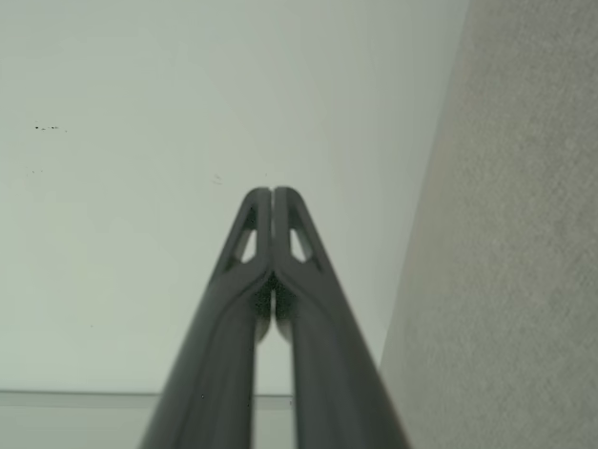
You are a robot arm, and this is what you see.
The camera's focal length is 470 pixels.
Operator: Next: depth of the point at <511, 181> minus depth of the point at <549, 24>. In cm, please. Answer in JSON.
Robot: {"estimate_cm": 4.2}
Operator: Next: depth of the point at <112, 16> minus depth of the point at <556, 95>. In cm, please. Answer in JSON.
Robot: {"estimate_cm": 32.3}
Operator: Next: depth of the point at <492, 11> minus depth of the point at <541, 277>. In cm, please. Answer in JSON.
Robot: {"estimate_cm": 4.8}
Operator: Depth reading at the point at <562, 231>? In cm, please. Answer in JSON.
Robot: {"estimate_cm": 23.3}
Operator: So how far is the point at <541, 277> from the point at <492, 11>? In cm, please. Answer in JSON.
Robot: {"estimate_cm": 17.4}
